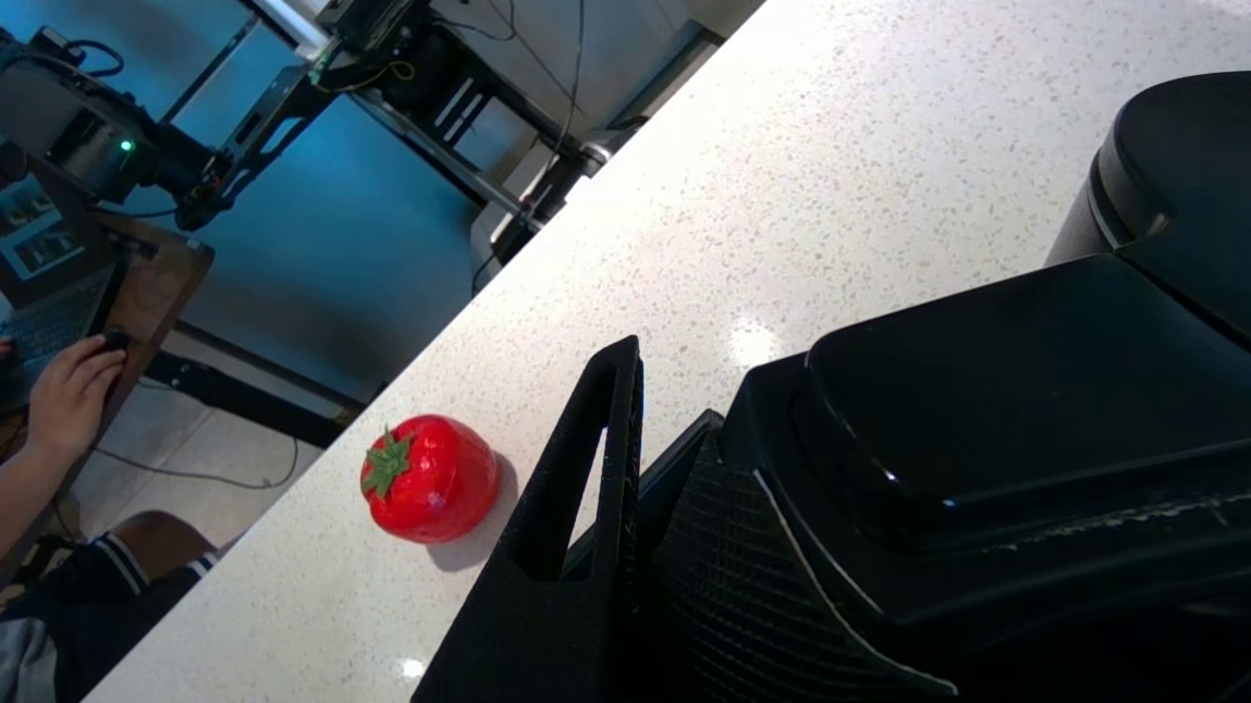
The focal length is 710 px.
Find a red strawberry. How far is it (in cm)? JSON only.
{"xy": [428, 479], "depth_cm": 40.4}
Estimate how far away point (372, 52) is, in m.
0.977
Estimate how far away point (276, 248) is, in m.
1.574
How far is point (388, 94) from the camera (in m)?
1.081
